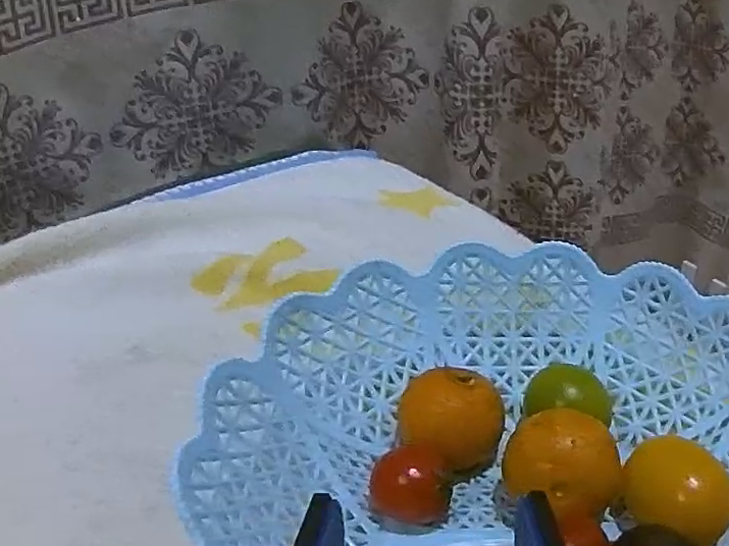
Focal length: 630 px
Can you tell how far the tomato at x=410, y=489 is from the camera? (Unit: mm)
199 millimeters.
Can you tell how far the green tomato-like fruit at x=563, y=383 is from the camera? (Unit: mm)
224 millimeters.
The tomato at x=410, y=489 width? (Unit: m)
0.026 meters.
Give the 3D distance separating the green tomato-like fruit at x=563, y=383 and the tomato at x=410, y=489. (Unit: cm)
6.8 centimeters.
